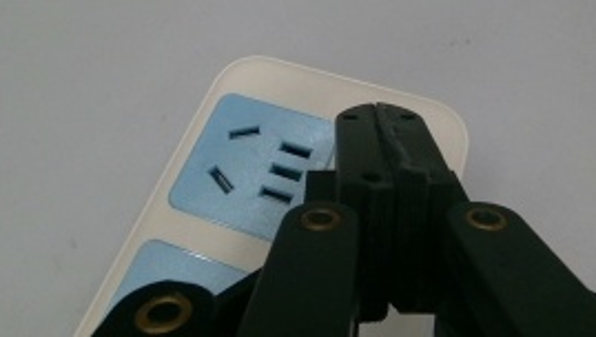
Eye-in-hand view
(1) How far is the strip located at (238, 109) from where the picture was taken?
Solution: 0.128 m
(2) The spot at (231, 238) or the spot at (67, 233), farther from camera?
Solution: the spot at (67, 233)
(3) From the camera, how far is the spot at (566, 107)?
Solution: 0.147 m
